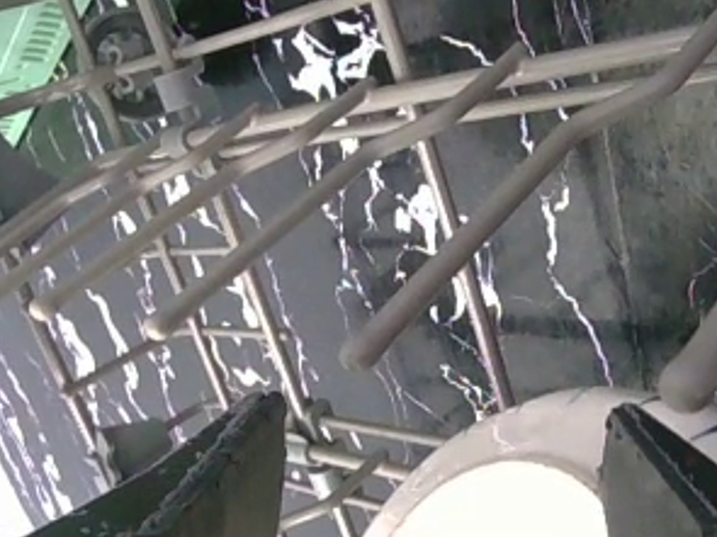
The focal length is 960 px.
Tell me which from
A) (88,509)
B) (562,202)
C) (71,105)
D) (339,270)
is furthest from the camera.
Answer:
(71,105)

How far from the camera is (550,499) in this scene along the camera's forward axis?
0.15 meters

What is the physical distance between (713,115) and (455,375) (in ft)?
0.42

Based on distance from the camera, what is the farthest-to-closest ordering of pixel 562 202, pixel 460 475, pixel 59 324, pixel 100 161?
1. pixel 59 324
2. pixel 100 161
3. pixel 562 202
4. pixel 460 475

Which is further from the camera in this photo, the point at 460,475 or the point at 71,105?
the point at 71,105

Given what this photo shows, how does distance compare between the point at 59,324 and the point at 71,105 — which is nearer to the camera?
the point at 71,105

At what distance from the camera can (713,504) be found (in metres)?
0.10

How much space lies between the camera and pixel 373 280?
306 millimetres

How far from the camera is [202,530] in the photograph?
0.333 ft

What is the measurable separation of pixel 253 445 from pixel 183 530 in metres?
0.03

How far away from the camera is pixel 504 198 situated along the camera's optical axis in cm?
13.3

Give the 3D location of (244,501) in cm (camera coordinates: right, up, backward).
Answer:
(-1.4, -2.9, -12.1)

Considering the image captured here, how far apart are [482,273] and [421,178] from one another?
3.2 centimetres

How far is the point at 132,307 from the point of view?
1.461 feet

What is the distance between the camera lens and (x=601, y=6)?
0.668 ft

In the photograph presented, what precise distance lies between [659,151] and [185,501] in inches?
5.78

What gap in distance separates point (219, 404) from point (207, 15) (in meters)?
0.18

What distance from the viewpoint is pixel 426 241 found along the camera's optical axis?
27.9 centimetres

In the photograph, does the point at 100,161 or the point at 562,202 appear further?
the point at 100,161

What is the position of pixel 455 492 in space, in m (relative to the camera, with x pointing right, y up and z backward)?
(0.017, -0.039, -0.163)

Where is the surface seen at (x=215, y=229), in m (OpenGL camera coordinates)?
(-0.053, 0.014, -0.363)

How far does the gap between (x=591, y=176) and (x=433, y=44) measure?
5.4 cm

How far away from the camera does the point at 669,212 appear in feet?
0.70
